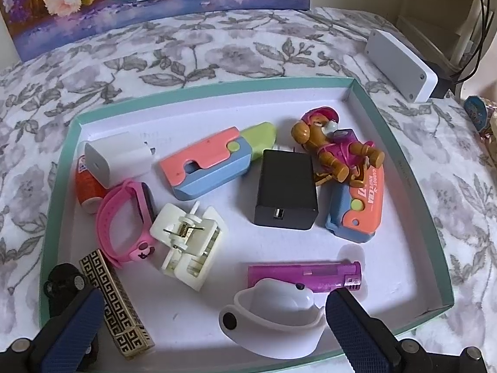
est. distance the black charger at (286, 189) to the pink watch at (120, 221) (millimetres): 129
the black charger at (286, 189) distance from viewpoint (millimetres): 172
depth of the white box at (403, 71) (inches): 9.2
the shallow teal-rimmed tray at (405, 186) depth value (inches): 7.1
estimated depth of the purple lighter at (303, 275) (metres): 0.162
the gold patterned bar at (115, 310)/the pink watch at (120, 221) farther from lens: pink watch
